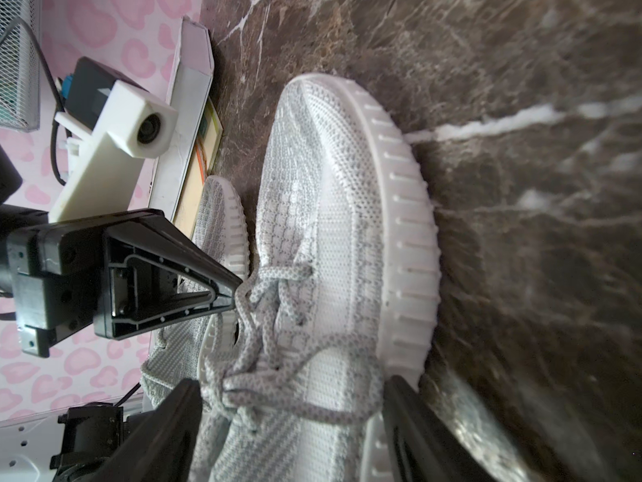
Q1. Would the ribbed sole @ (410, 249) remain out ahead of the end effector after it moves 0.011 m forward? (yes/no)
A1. Yes.

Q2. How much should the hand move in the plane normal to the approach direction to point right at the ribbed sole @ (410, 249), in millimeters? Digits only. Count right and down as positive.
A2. 42, -42

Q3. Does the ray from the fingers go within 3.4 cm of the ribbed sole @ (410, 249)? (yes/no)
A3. No.

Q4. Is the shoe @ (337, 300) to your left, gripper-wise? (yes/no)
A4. No.

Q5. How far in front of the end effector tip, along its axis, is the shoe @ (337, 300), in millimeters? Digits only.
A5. 18

